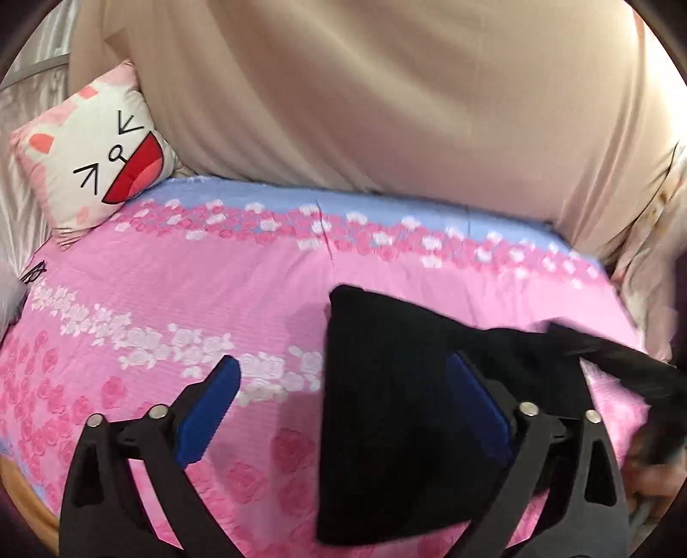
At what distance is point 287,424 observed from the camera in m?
0.196

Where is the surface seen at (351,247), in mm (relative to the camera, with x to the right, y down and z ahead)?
(15, -50, 402)

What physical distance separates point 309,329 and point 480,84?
1.400 ft

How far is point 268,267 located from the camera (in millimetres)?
344

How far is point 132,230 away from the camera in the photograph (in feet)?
1.236

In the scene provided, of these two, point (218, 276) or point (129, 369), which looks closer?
point (129, 369)

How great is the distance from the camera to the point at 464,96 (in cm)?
29.8

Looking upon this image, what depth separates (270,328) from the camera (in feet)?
0.888

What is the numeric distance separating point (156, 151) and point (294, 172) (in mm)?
343

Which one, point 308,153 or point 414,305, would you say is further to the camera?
point 308,153

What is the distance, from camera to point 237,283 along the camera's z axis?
0.315 meters

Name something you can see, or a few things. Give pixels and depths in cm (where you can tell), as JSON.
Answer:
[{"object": "black pants", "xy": [387, 412], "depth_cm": 19.3}, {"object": "cartoon pillow", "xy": [95, 155]}, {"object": "pink bedsheet", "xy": [172, 301], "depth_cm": 27.6}]

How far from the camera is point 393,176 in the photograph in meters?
0.467

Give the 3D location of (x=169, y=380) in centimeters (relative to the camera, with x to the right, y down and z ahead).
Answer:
(-16.8, 9.8, 20.3)

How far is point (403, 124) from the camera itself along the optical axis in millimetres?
353

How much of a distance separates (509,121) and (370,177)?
0.287m

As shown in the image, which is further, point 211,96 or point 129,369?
point 211,96

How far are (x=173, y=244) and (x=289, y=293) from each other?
225 mm
